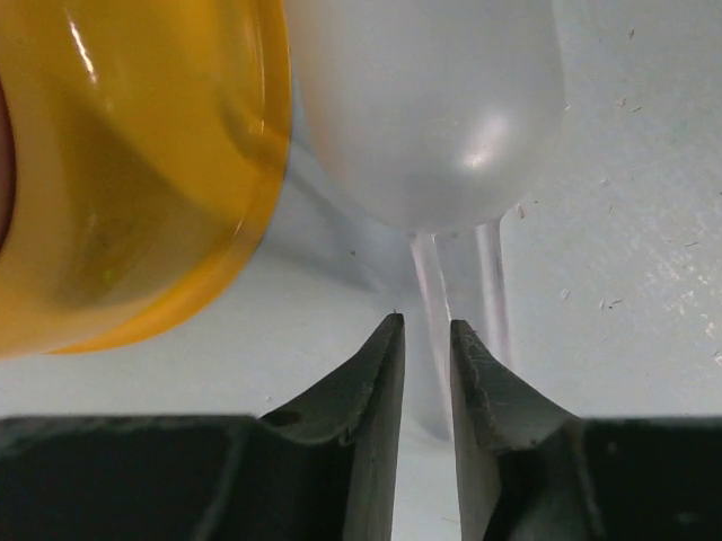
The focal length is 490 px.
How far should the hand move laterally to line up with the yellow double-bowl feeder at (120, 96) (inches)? 2.5 left
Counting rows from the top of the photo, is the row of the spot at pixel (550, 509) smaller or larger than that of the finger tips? larger
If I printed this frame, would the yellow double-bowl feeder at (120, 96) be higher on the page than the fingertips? yes
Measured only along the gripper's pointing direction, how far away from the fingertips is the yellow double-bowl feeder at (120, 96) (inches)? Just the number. 0.5
